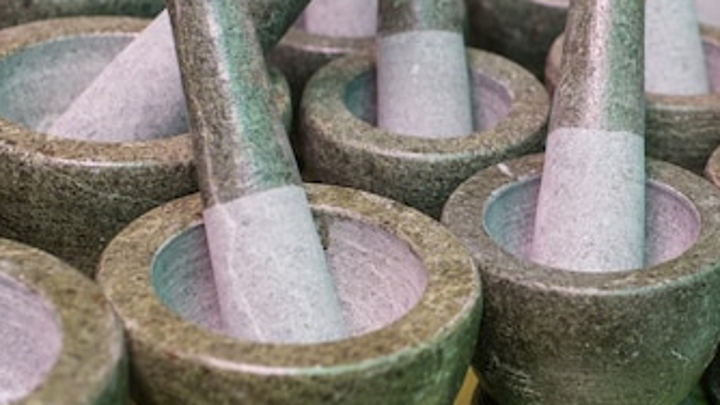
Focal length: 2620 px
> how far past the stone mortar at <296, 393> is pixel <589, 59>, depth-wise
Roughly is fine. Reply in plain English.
By about 16 cm.
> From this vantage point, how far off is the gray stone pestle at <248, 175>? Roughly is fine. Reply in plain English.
The depth is 101 cm.
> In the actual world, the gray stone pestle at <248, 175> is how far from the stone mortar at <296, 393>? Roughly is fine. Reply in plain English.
Somewhere around 11 cm.
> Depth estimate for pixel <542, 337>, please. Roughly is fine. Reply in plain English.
I'd estimate 102 cm.
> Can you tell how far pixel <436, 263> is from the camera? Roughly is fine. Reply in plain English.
Estimated at 100 cm.
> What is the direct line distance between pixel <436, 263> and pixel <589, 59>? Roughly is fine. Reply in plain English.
I get 14 cm.
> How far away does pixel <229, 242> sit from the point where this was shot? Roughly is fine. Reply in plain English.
Depth: 100 cm.
